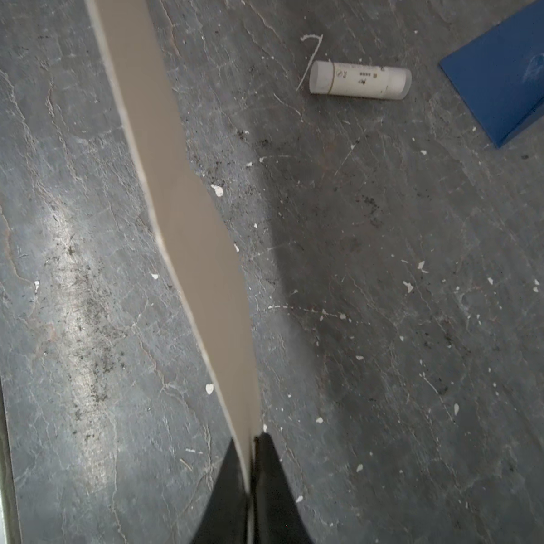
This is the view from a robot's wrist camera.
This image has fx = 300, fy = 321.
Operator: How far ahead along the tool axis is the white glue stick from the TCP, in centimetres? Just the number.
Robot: 26.9
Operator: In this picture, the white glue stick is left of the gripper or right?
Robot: right
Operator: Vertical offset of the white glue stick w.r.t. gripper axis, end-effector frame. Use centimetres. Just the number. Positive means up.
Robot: 11.1
